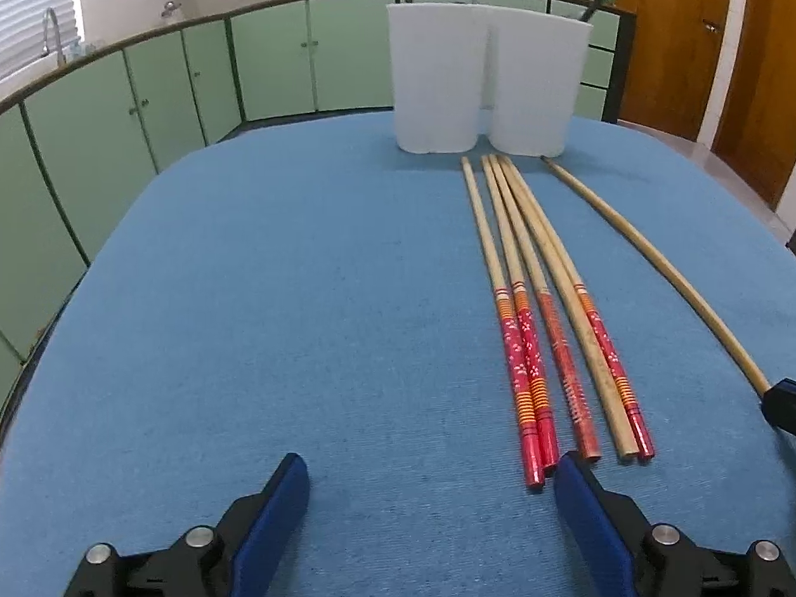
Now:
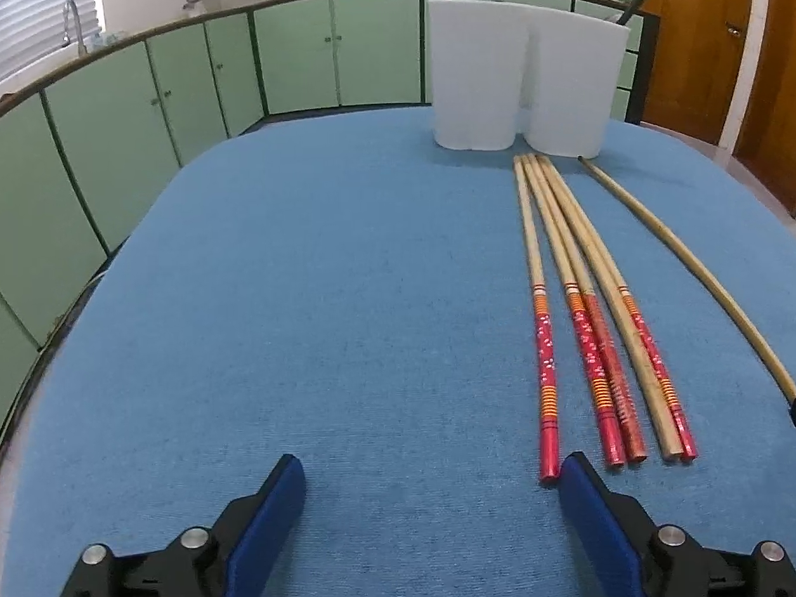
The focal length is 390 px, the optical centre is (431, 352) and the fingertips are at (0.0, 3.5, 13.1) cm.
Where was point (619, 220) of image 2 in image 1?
[581, 218]
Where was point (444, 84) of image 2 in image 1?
[403, 87]
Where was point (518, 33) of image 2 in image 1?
[477, 34]
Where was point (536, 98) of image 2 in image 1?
[497, 99]
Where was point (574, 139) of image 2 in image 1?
[537, 139]
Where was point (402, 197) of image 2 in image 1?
[361, 203]
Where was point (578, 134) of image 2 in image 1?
[540, 133]
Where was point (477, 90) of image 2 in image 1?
[437, 93]
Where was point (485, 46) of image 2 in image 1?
[443, 49]
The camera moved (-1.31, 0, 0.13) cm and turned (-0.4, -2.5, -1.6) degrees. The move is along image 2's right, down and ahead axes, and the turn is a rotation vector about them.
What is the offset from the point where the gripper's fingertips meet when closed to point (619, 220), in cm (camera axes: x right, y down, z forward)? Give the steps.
In image 1: (581, 218)
Lens distortion: too large to triangulate
Depth by eye ≈ 21.4 cm
Right of the camera ≈ 11.8 cm
Down from the camera ≈ -8.2 cm
Offset = (right, down, depth) − fingertips = (11.8, -8.2, 21.4) − (0.0, 3.5, 13.1) = (11.8, -11.7, 8.3) cm
Between the fingers? no
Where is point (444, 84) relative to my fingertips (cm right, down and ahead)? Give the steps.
In image 1: (403, 87)
Lens distortion: too large to triangulate
Depth by eye ≈ 23.0 cm
Right of the camera ≈ 0.9 cm
Down from the camera ≈ -19.0 cm
Offset = (right, down, depth) − fingertips = (0.9, -19.0, 23.0) − (0.0, 3.5, 13.1) = (0.9, -22.5, 9.9) cm
Between the fingers? no
